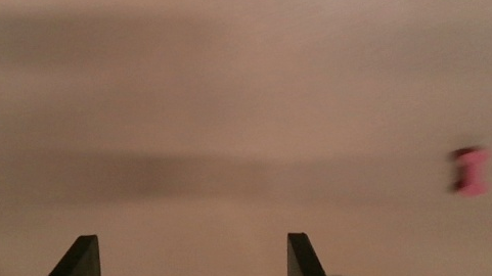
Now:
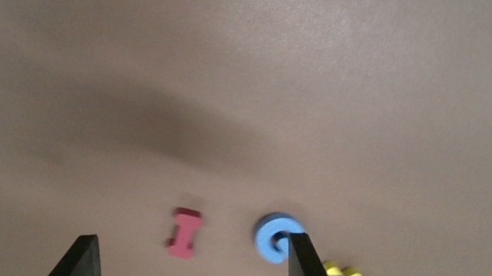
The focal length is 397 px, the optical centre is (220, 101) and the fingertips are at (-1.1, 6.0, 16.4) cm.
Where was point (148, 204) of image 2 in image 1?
[423, 159]
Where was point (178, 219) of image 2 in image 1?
[459, 161]
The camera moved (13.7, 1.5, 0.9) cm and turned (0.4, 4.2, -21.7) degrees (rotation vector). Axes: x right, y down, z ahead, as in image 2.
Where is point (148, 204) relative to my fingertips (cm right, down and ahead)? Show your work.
Match in image 1: (423, 159)
Lens distortion: small
With the camera's turn undone = (423, 159) rotated by (-0.4, -4.2, 21.7) degrees = (354, 223)
Disparity in x = 354 - 148 = 206 px
Pixels from centre = 354 - 220 = 134 px
Depth = (focal length · move right - pixels from centre · move ahead) / disparity = (397 · 13.7 - 134 · 0.9) / 206 = (5438.9 - 120.6) / 206 = 5318.3 / 206 = 25.8 cm
Right of the camera = (x - centre x) · depth / focal length = (148 - 220) · 25.8 / 397 = -4.7 cm
Down from the camera = (y - centre y) · depth / focal length = (204 - 101) · 25.8 / 397 = 6.7 cm
From the fingertips = (right, down, depth) - fingertips = (-4.7, 6.7, 25.8) - (-1.1, 6.0, 16.4) = (-3.6, 0.7, 9.4) cm
Is that point where the fingertips would close? no
